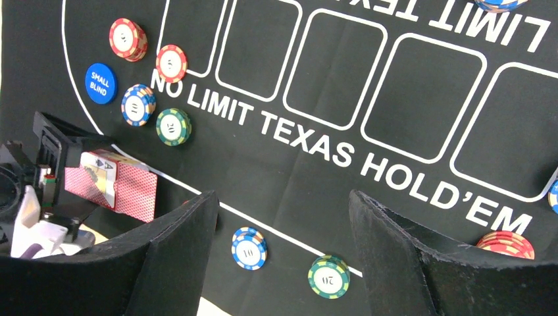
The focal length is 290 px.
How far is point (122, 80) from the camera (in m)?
0.338
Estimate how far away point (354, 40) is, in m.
0.246
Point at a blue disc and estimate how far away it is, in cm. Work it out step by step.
Pixel: (101, 85)
Edge pixels: (101, 63), (101, 103)
Apparent span = 103 - 63 = 40 px
Physical span ≈ 4.8 cm
Depth = focal length · physical span / apparent span = 290 · 4.8 / 40 = 34.8 cm
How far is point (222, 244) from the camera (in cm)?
33.1
